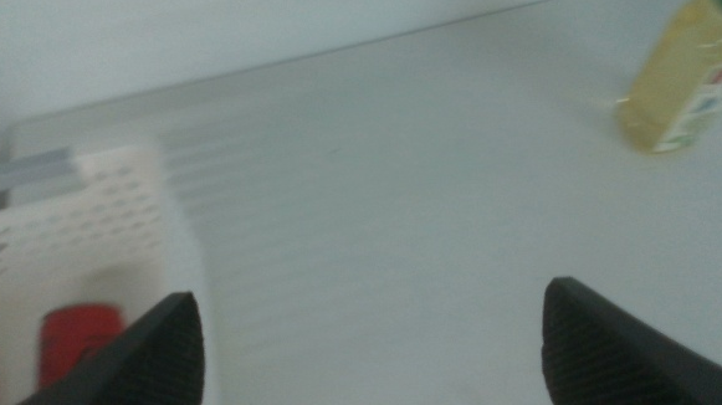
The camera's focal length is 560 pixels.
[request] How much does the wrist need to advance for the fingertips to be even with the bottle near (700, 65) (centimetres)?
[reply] ~29.6 centimetres
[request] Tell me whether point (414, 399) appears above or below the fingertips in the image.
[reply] below
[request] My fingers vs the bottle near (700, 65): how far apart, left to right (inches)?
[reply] right: 9.2 inches
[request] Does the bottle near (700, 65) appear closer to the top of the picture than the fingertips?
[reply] yes
